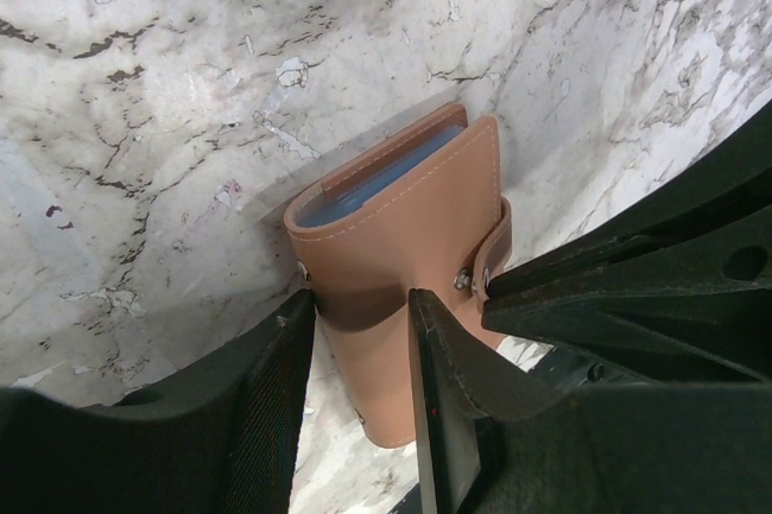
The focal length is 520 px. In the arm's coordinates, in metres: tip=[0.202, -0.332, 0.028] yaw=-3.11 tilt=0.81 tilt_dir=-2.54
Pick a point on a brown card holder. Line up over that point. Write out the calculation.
Brown card holder: pixel (424, 238)
Spot straight below the gripper: (361, 299)
Gap right in the image ≈ 0.020 m
Gap up in the image ≈ 0.015 m
Image right, in the arm's axes = (cos(yaw), sin(yaw)) = (cos(-3.11), sin(-3.11)) = (-1.000, -0.032)
Image up, in the arm's axes = (-sin(yaw), cos(yaw)) = (0.032, -1.000)
Move = gap right × image right + gap up × image up = 0.020 × (-1.000, -0.032) + 0.015 × (0.032, -1.000) = (-0.020, -0.016) m
New position = tip + move = (0.202, -0.332) + (-0.020, -0.016) = (0.182, -0.348) m
Distance to move = √((-0.020)² + (-0.016)²) = 0.026 m
Lined up before the move (within 0.02 m)? 0.026 ≥ 0.02, so no
